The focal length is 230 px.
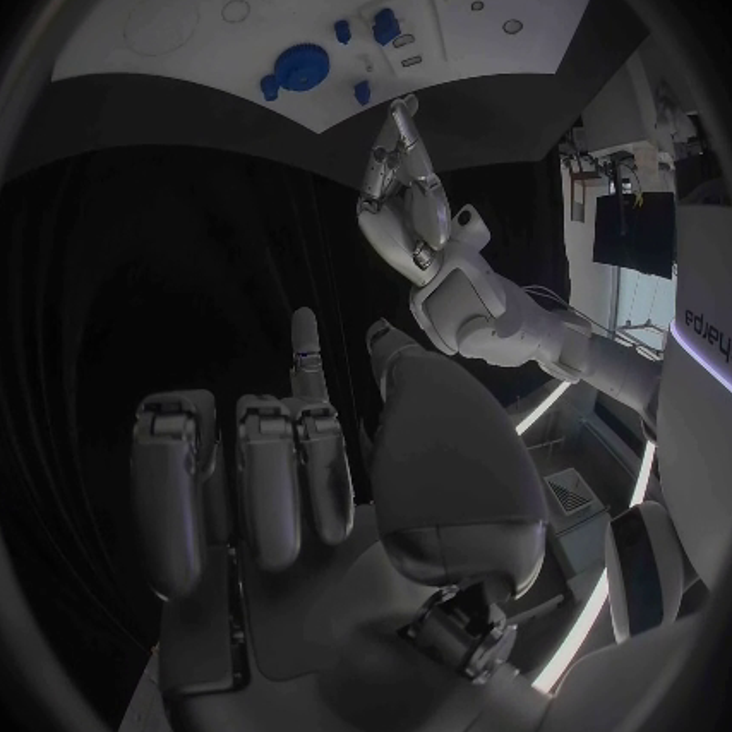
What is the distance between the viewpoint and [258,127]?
0.858 feet

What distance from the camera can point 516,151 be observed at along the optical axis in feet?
1.499

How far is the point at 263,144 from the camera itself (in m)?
0.313

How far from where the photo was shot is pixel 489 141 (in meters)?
0.417

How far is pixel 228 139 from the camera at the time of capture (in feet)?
0.840

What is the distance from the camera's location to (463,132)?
388 mm
